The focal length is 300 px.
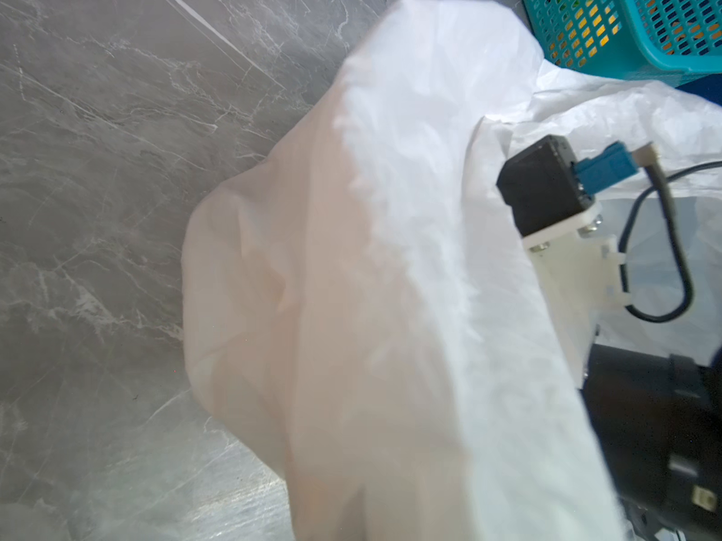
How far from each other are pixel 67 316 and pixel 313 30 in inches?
11.71

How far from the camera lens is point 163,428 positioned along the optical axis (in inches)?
8.10

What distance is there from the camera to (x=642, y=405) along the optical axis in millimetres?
117

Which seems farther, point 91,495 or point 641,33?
point 641,33

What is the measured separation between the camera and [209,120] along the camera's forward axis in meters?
0.24

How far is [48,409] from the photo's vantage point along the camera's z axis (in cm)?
18.9

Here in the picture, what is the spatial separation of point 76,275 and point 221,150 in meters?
0.13

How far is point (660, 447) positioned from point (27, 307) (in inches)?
13.11

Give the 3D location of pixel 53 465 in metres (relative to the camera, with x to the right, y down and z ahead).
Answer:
(-0.186, 0.111, 0.186)

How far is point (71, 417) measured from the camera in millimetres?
192

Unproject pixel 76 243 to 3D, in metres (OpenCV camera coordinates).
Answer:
(-0.193, -0.017, 0.206)

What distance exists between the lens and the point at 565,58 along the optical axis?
1.130 feet

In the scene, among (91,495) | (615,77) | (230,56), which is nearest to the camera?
(91,495)

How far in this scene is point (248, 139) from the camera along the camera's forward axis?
253 millimetres

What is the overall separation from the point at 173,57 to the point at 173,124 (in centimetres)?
5.5

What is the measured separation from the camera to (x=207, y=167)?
0.24 m

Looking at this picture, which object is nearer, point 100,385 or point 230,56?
point 100,385

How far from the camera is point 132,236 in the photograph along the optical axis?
21.7 cm

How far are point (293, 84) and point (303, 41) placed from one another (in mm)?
45

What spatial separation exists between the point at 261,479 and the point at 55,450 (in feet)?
0.41

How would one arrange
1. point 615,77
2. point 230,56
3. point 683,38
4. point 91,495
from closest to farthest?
point 91,495, point 230,56, point 615,77, point 683,38

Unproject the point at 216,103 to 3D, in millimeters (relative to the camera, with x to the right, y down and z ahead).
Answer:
(-119, -129, 249)

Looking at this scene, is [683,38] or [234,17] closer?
[234,17]
